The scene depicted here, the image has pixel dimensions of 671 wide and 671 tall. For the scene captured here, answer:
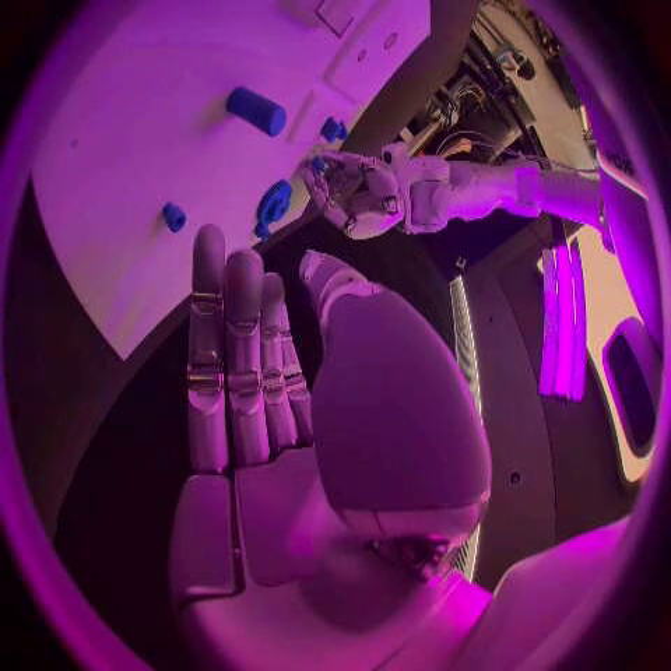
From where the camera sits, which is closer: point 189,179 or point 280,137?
point 189,179

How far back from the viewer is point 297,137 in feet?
0.555

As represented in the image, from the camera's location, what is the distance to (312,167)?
242 mm

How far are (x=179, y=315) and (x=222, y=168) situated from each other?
173mm

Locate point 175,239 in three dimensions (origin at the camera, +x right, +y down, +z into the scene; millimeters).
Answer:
(-138, -67, 126)

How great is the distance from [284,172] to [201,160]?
0.457 ft

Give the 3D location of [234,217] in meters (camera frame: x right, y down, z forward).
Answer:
(-0.115, -0.111, 0.191)

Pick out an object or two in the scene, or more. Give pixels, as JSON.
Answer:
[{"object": "blue cylinder", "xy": [256, 111]}]

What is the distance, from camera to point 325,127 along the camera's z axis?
18.3 cm

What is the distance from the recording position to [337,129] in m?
0.182

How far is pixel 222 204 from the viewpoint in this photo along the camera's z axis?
157mm

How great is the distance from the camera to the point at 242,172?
0.148 metres

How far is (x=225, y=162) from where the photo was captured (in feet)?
0.396

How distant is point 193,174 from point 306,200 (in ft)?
0.995

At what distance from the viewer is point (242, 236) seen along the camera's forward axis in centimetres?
24.1

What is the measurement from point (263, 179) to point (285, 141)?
4.4 centimetres
